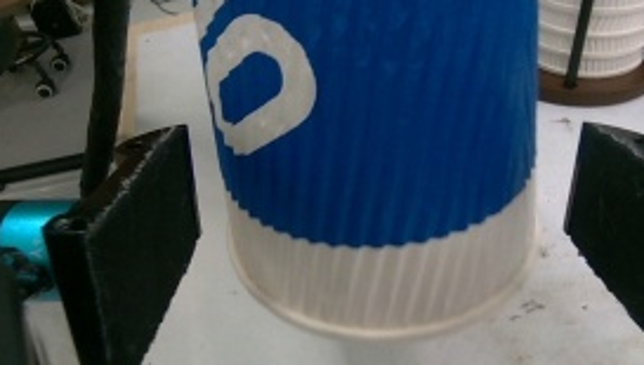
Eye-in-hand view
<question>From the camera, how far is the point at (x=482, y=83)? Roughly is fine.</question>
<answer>4 inches</answer>
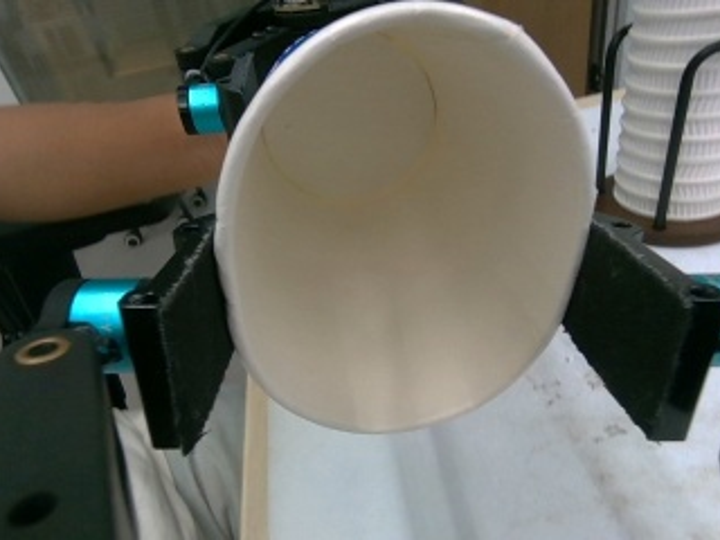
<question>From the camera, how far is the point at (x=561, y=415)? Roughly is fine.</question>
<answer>9 inches</answer>
